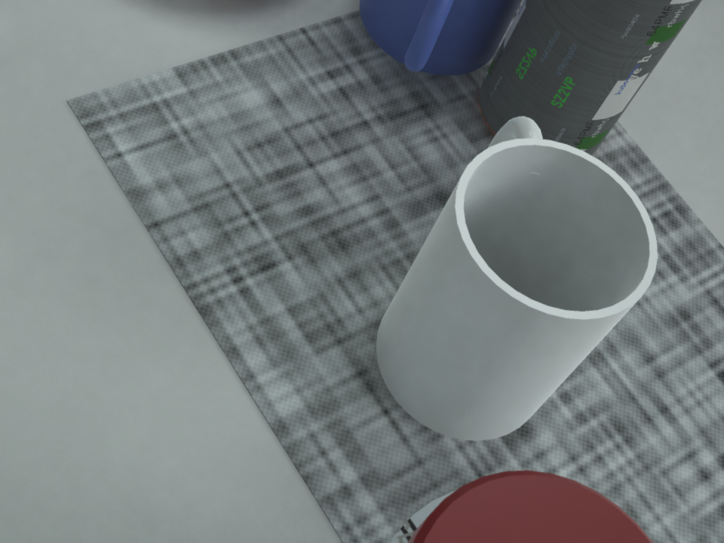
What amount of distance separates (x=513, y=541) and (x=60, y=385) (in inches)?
8.39

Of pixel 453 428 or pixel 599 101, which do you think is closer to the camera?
pixel 453 428

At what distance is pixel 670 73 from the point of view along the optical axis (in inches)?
23.48

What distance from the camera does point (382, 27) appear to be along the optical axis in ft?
1.77

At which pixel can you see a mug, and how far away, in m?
(541,246), 0.448 m

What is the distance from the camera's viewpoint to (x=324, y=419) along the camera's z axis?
0.44 metres

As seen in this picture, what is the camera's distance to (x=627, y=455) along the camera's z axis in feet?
1.52

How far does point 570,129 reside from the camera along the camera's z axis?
1.672ft

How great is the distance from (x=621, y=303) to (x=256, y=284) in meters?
0.16

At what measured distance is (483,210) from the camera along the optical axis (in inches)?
17.07

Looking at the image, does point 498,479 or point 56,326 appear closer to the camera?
point 498,479

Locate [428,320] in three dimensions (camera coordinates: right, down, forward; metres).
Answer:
(0.024, 0.018, 0.405)

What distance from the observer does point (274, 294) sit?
0.46m

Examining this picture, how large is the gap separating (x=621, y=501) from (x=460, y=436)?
72mm

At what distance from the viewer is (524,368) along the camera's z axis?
0.39 metres

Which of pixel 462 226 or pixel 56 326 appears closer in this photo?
pixel 462 226

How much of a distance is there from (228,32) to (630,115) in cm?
20.8

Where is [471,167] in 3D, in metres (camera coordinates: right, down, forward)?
(0.038, -0.036, 0.388)
